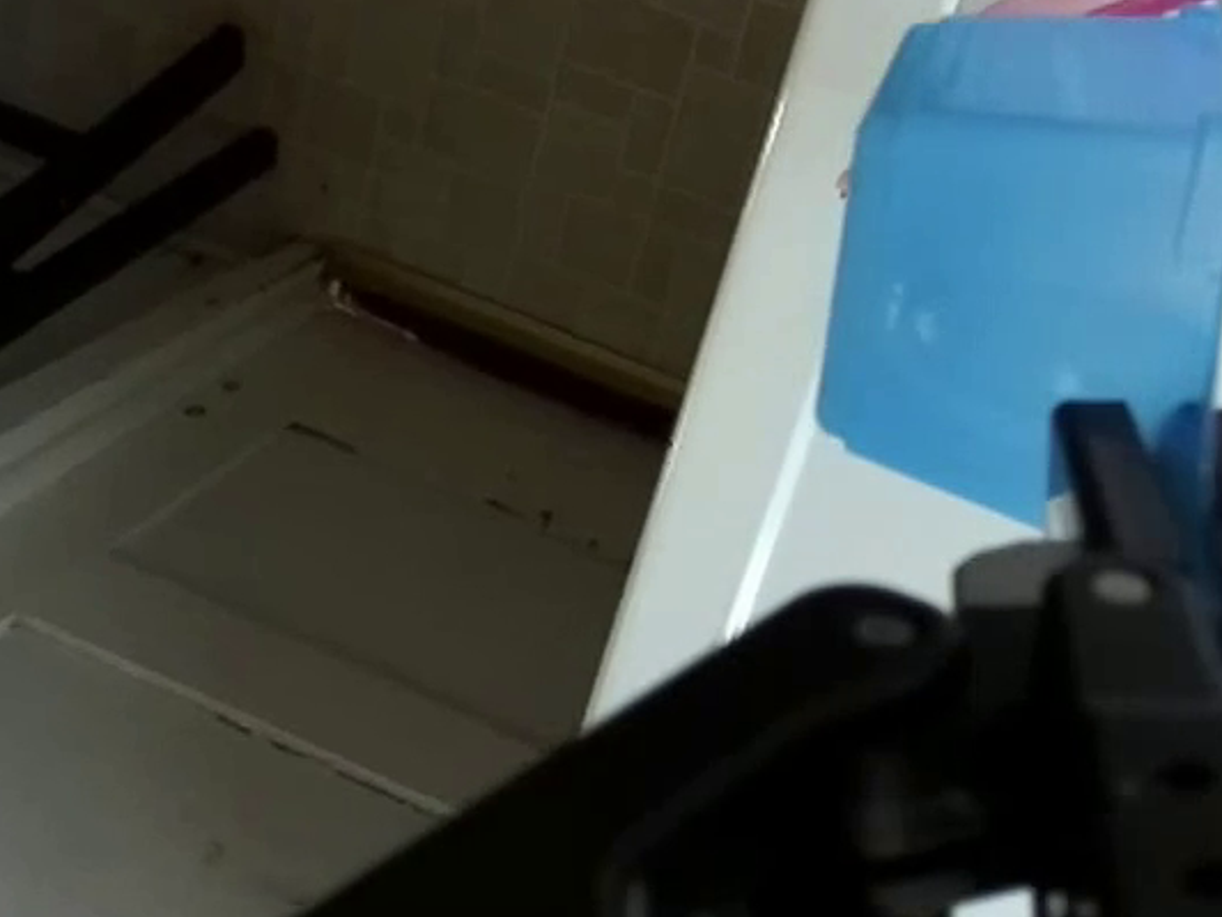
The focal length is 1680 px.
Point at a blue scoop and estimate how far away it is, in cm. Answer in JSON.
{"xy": [1060, 132], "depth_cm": 16.4}
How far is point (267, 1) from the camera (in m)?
1.513
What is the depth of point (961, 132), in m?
0.166
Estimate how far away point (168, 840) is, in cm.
101.8
